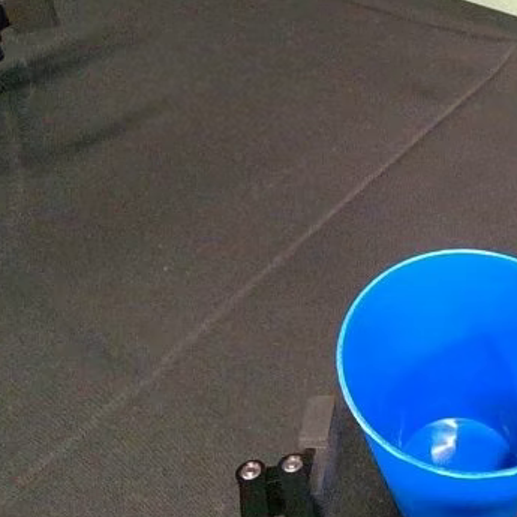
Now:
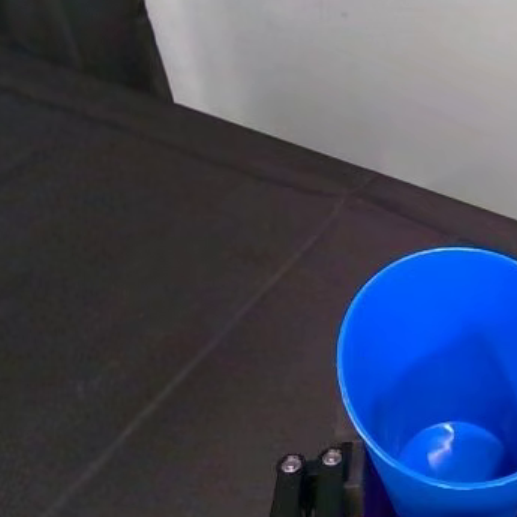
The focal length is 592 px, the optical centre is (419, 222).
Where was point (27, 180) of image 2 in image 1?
[177, 13]
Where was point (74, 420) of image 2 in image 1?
[252, 217]
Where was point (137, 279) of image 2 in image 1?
[301, 101]
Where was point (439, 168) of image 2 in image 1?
out of view
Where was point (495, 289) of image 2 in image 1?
moved
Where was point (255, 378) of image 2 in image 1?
[440, 195]
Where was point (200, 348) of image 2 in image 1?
[376, 165]
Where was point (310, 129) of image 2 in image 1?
hidden
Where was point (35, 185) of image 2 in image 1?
[185, 17]
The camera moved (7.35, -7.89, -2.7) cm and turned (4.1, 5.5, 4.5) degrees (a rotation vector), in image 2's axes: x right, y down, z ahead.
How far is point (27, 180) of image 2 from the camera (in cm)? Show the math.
Match in image 1: (177, 13)
Lens distortion: small
With the camera's turn undone = (177, 13) rotated by (-4.1, -5.5, -4.5) degrees = (99, 73)
Parallax in y = 73 - 180 = -107 px
Pixels from centre = 73 - 222 = -149 px
Depth = (focal length * move down - pixels from centre * move ahead) / parallax = (592 * (-7.89) - (-149) * (-2.7)) / (-107) = (-4670.88 - 402.3) / (-107) = -5073.18 / (-107) = 47.4 cm
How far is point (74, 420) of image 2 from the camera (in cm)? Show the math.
Match in image 1: (252, 217)
Lens distortion: small
With the camera's turn undone = (252, 217) rotated by (-4.1, -5.5, -4.5) degrees = (190, 276)
Parallax in y = 276 - 420 = -144 px
Pixels from centre = 276 - 222 = 54 px
Depth = (focal length * move down - pixels from centre * move ahead) / parallax = (592 * (-7.89) - 54 * (-2.7)) / (-144) = (-4670.88 - (-145.8)) / (-144) = -4525.08 / (-144) = 31.4 cm
